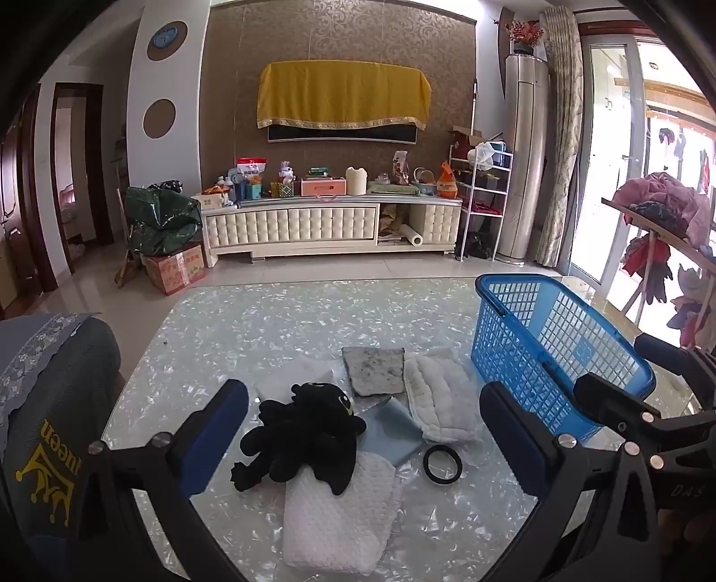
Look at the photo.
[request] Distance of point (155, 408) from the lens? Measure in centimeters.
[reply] around 27.3 centimeters
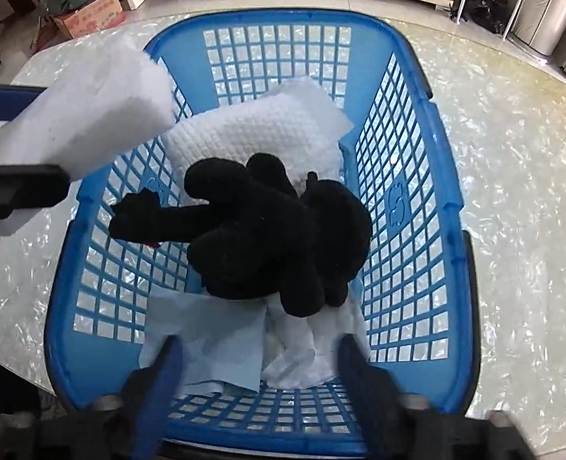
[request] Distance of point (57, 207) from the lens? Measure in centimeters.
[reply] around 28.5 centimeters
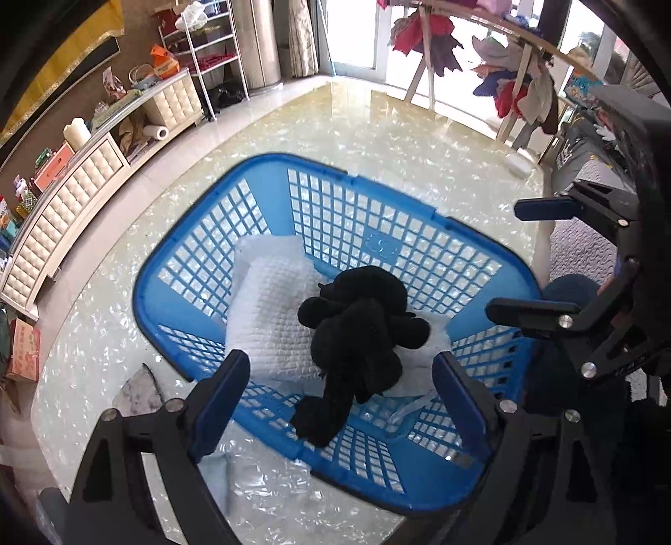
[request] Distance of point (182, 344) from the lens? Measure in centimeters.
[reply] around 14.8 centimeters
